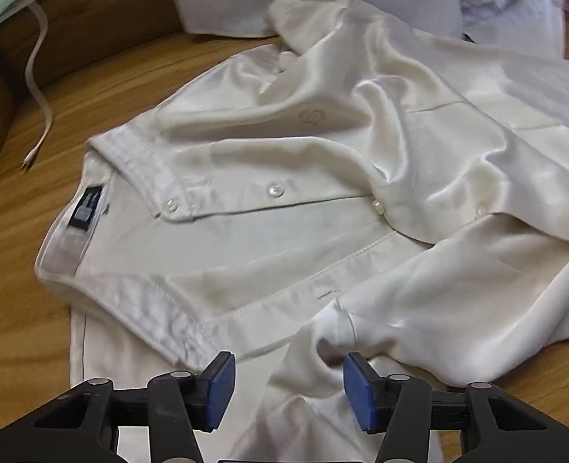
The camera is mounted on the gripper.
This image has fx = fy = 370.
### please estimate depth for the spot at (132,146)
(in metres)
0.316 metres

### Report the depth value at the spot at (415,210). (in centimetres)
23.8 centimetres

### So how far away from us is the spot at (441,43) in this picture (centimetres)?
34.7 centimetres

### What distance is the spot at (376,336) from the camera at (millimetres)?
180 millimetres

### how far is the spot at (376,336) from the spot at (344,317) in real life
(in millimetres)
20 millimetres

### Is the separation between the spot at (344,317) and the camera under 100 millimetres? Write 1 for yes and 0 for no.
0

